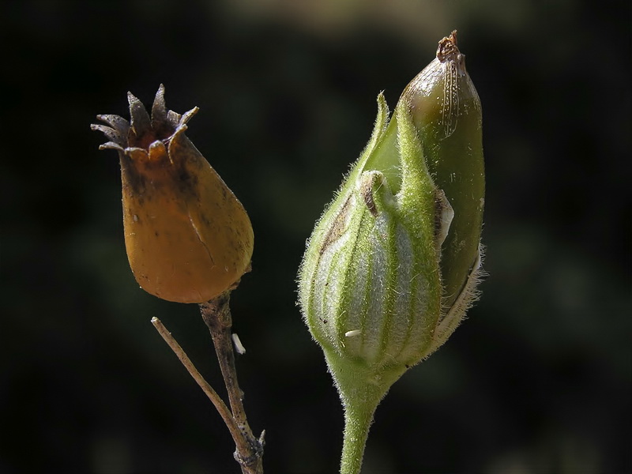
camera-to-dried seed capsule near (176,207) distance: 8.6 cm.
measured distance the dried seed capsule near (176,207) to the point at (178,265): 0.4 cm.
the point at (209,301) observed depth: 9.2 cm.
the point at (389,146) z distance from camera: 9.3 cm.
